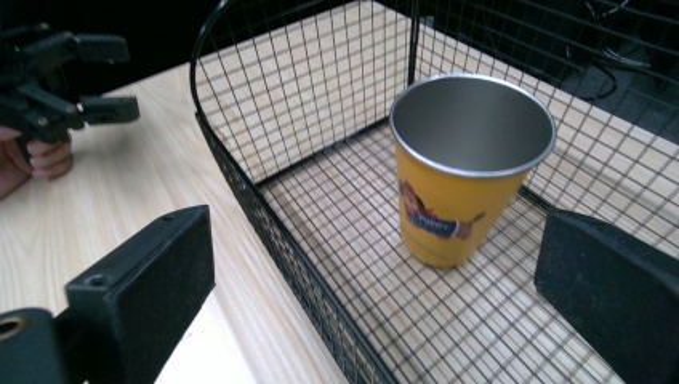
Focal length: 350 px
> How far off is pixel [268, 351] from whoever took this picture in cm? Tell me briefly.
Pixel [268, 351] lies at roughly 23.2 cm from the camera.
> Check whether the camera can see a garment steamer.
No.
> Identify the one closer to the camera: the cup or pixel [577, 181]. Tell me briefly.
Of the cup and pixel [577, 181], the camera is closer to the cup.
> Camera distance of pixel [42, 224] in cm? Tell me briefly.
From the viewpoint of this photo, pixel [42, 224] is 31.6 cm away.
